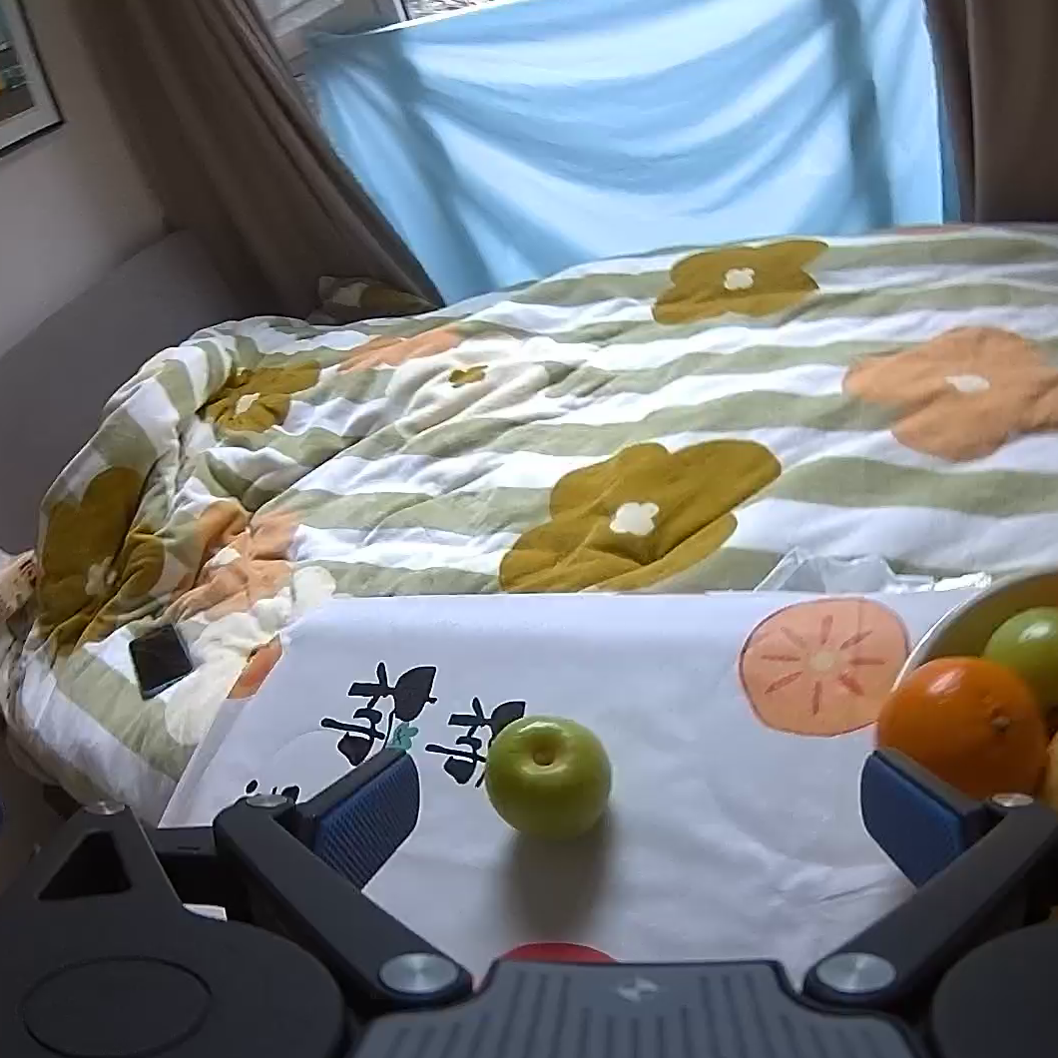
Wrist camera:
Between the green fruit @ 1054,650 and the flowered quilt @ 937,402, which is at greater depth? The flowered quilt.
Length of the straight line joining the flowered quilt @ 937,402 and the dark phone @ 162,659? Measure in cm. 99.6 cm.
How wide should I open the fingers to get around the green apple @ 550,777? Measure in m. 0.050 m.
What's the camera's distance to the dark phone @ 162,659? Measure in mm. 821 mm.
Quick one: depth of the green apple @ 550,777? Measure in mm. 284 mm.
